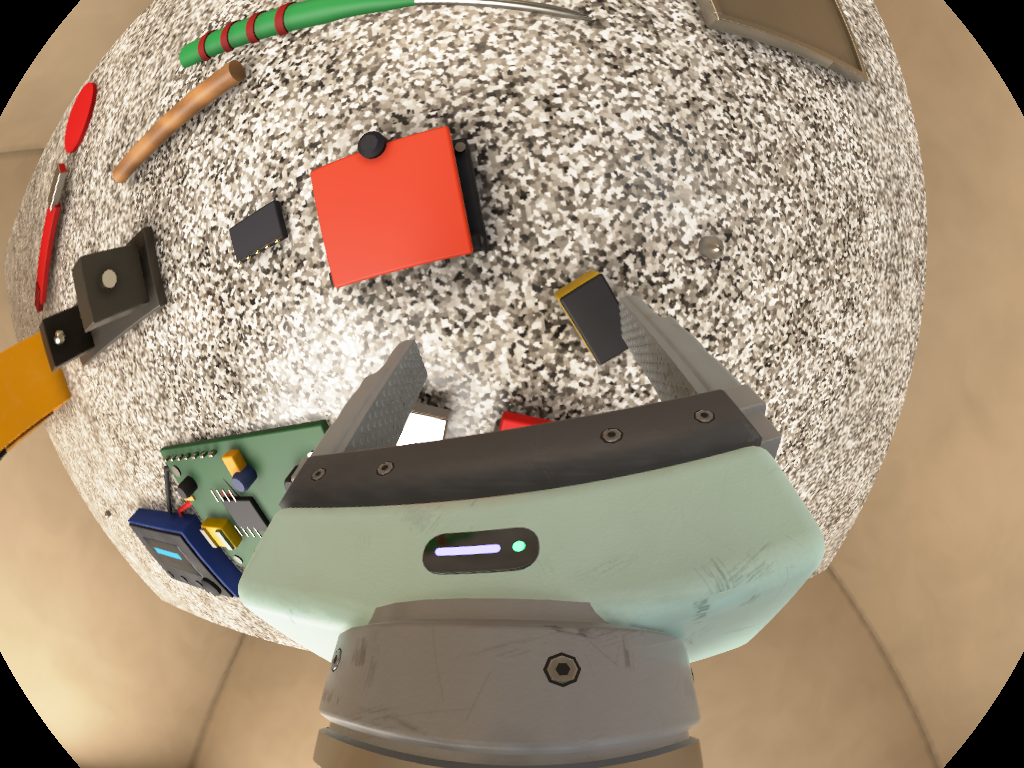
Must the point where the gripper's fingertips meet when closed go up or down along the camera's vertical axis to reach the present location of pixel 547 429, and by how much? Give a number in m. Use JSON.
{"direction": "down", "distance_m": 0.035}

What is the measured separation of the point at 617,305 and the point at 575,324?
1.09 inches

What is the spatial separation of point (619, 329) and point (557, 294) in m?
0.043

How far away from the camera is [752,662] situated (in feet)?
3.630

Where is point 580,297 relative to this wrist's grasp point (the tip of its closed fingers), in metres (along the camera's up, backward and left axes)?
(0.025, -0.009, -0.036)

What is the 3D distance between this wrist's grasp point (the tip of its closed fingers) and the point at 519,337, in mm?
46

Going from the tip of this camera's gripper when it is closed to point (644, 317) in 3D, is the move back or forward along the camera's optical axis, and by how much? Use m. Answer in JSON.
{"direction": "back", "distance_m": 0.042}

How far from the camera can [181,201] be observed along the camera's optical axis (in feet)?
0.555

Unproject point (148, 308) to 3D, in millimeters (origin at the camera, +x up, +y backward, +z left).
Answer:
(71, -192, 340)

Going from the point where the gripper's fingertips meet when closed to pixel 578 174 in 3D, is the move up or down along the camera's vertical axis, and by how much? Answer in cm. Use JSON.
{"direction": "up", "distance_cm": 10.5}

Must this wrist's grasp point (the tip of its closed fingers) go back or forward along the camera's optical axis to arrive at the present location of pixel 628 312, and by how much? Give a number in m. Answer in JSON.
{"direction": "back", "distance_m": 0.027}

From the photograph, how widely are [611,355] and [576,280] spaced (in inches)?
2.02

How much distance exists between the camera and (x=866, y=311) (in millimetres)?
217

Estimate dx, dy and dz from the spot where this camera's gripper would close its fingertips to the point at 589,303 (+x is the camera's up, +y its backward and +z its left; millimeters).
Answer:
(22, -11, -41)

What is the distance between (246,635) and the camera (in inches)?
62.59

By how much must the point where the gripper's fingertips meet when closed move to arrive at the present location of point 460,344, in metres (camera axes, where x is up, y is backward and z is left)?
(0.002, -0.046, 0.038)

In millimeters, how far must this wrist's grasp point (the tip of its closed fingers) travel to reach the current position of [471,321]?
53

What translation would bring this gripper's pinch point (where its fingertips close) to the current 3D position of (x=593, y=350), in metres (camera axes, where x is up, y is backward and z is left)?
(-0.005, -0.022, -0.046)

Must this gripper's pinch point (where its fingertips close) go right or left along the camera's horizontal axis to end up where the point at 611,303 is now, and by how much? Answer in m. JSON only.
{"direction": "right", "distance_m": 0.055}

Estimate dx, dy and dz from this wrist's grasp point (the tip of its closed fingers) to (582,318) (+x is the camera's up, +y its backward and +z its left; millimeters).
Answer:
(13, -14, -38)
